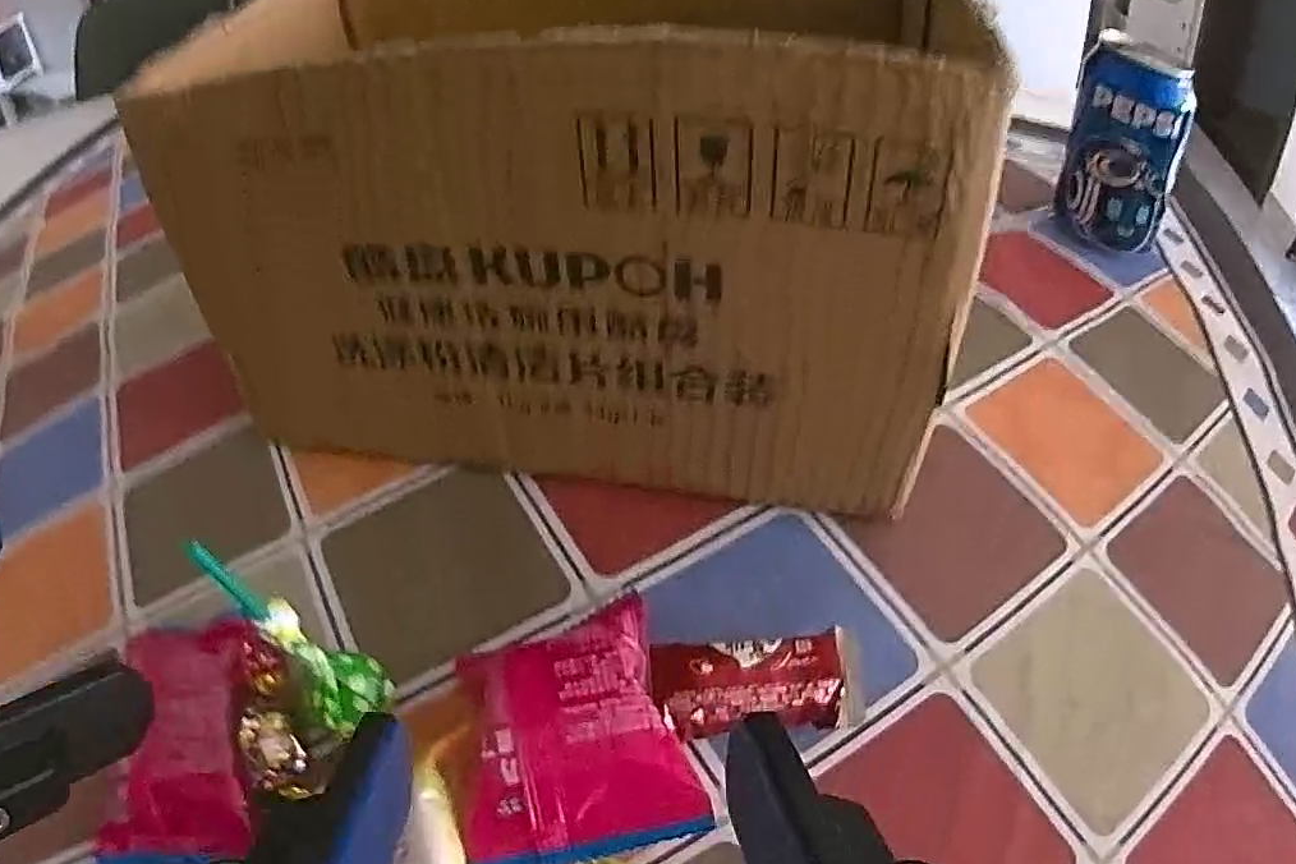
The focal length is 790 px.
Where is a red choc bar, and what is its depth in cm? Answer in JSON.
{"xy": [709, 685], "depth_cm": 19.3}
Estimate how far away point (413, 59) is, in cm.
14.9
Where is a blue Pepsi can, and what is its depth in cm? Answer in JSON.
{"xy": [1135, 108], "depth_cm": 26.2}
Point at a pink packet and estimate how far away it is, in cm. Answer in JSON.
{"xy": [582, 771], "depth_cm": 17.2}
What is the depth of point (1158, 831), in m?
0.163
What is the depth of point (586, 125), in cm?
15.4
